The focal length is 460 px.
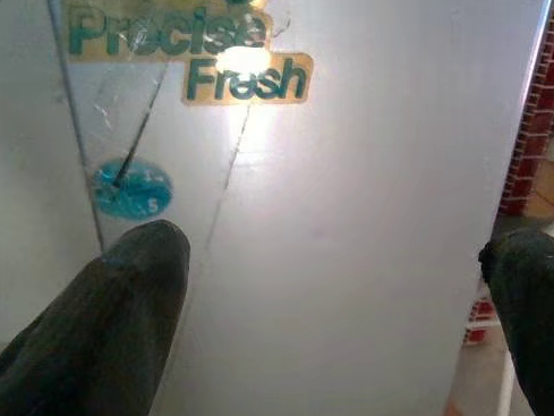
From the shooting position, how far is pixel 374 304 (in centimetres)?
56.7

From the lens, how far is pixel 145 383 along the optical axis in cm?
7.7

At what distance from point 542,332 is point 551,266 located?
0.012 metres

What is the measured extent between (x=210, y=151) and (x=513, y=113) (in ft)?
1.051

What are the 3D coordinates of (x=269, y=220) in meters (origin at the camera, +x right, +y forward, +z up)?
(-0.008, 0.486, -0.013)

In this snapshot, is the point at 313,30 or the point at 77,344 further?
the point at 313,30

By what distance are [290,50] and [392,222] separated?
22.1cm

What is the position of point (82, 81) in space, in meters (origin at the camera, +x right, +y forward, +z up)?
(-0.167, 0.406, 0.109)

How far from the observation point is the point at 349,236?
512 mm

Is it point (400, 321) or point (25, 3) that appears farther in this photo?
point (400, 321)

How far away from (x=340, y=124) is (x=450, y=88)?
0.117m

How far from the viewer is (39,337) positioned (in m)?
0.065

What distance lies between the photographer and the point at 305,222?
49.5 cm

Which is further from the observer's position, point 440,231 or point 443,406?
point 443,406

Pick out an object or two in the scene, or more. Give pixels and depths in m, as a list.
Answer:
- door (335, 247): 0.516 m

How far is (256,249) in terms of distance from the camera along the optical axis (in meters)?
0.501

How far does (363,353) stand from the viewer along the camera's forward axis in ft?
1.983

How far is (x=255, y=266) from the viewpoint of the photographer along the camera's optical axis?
51.1 cm
